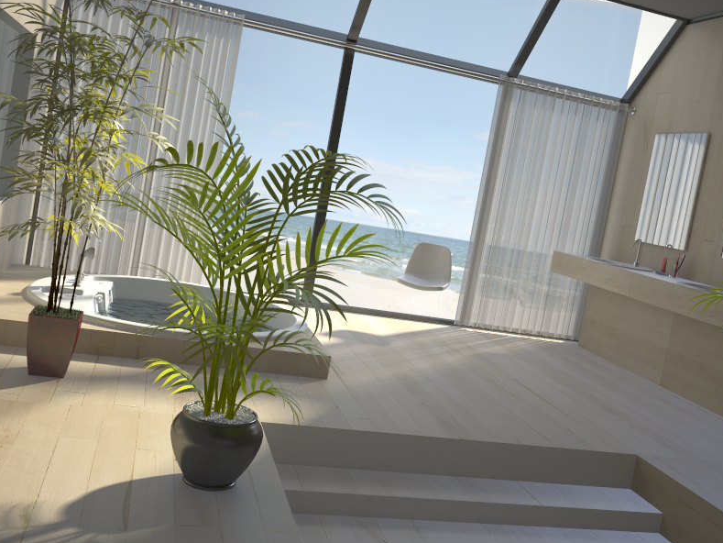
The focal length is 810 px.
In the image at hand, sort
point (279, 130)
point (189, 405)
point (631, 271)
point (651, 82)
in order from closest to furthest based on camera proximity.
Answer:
point (189, 405) → point (631, 271) → point (651, 82) → point (279, 130)

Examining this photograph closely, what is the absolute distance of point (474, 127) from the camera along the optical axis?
16.7m

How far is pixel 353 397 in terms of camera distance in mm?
4065

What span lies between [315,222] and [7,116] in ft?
8.03

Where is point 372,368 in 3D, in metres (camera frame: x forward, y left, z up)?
(4.77, -0.07, -0.56)

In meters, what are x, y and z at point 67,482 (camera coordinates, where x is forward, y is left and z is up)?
(2.56, 0.90, -0.64)

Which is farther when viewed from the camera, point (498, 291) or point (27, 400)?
point (498, 291)

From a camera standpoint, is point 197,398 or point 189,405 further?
point 197,398

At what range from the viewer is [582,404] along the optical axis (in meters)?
4.77

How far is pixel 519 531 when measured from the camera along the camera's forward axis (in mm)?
3431

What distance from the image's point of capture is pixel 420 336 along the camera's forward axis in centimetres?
606

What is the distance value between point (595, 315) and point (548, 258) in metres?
0.61

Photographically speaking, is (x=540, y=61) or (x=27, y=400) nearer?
(x=27, y=400)

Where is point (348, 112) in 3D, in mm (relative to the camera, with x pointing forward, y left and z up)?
(16555, 261, 3262)

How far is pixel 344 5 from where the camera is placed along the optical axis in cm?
1627

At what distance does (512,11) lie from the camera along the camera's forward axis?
16.4m

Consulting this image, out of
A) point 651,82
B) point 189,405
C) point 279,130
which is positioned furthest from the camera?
point 279,130

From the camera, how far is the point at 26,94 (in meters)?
4.91

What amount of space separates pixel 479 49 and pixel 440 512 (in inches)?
567

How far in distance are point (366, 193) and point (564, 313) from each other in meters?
10.2

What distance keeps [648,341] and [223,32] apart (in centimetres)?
387

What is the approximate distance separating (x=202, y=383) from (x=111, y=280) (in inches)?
72.4

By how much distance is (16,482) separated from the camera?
251 cm
